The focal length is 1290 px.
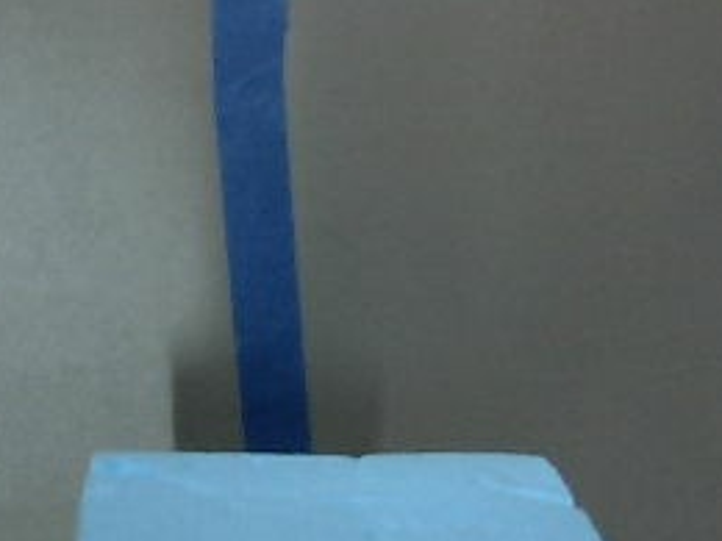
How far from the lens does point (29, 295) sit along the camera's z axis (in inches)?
7.37

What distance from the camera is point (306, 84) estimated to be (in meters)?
0.180

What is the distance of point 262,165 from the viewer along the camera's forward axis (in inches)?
7.21

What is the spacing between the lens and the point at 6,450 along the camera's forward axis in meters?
0.194

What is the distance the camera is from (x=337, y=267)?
0.616 feet

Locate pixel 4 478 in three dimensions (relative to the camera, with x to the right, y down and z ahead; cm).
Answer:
(-5.5, 3.2, 19.5)

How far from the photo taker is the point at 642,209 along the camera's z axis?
18.7 centimetres

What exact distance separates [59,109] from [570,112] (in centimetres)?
7.1

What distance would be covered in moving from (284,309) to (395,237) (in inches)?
0.76

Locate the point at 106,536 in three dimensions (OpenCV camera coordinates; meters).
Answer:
(-0.028, 0.030, 0.142)

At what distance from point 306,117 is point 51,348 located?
0.168ft

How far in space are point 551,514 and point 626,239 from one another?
52mm

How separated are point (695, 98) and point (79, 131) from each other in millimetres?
86

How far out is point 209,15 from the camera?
17.7 cm

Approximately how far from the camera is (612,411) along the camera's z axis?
19.5 cm

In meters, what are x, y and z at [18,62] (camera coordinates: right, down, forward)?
(-0.048, -0.029, 0.178)

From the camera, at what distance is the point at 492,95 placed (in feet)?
0.597
